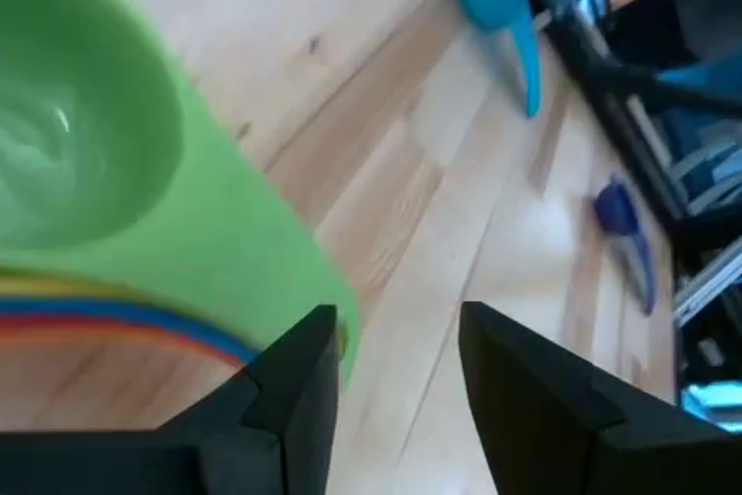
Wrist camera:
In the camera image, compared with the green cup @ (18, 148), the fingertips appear lower.
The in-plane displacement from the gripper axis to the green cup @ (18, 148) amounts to 9 cm to the left and 3 cm up.
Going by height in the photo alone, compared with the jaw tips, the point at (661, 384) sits lower.
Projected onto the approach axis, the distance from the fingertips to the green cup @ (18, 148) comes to 4 cm.
